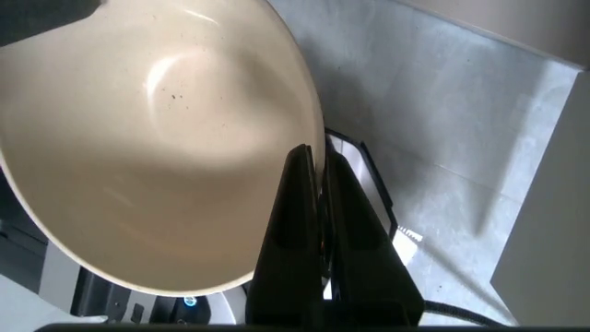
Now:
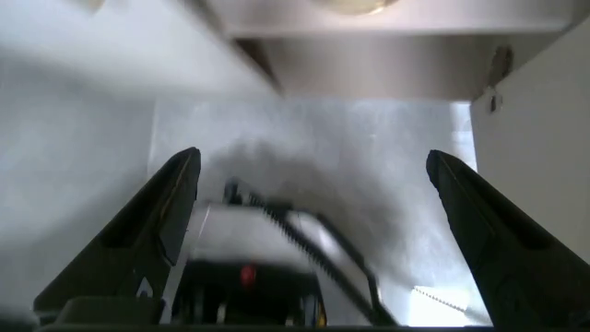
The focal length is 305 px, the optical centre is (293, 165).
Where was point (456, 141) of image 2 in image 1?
[525, 109]
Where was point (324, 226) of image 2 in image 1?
[365, 157]
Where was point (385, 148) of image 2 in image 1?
[446, 91]
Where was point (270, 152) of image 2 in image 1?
[315, 53]
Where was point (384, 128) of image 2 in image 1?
[456, 67]
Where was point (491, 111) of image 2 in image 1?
out of view
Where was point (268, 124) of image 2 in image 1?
[323, 18]
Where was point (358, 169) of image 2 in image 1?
[407, 104]
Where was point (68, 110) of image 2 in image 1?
out of view
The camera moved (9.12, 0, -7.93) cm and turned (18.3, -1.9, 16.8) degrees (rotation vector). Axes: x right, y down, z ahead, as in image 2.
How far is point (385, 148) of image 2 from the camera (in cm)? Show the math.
Same point in image 1: (446, 91)
Lens distortion: small
Corrected for the turn = (446, 91) rotated by (-18.3, 1.9, -16.8) degrees = (438, 147)
Disparity in x = 438 - 385 = 53 px
Pixels from centre = 438 - 293 = 145 px
Depth = (focal length * move right - pixels from centre * move ahead) / disparity = (305 * 9.12 - 145 * (-7.93)) / 53 = (2781.6 - (-1149.85)) / 53 = 3931.45 / 53 = 74.2 cm
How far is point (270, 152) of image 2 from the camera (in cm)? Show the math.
Same point in image 1: (315, 53)
Lens distortion: small
Corrected for the turn = (315, 53) rotated by (-18.3, 1.9, -16.8) degrees = (306, 151)
Disparity in x = 306 - 270 = 36 px
Pixels from centre = 306 - 293 = 13 px
Depth = (focal length * move right - pixels from centre * move ahead) / disparity = (305 * 9.12 - 13 * (-7.93)) / 36 = (2781.6 - (-103.09)) / 36 = 2884.69 / 36 = 80.1 cm
